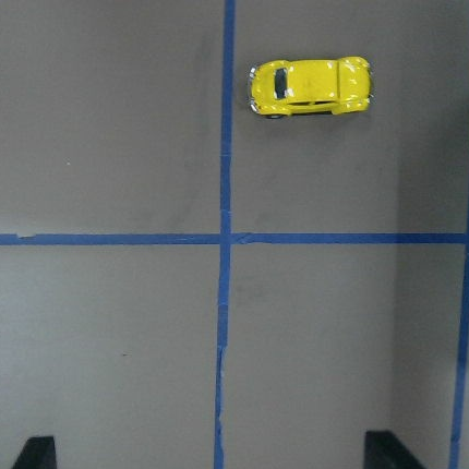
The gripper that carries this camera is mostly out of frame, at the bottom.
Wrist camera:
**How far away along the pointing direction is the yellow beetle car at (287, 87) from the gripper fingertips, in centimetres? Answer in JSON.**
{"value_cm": 29.5}

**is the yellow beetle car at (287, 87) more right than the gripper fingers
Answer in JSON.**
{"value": true}

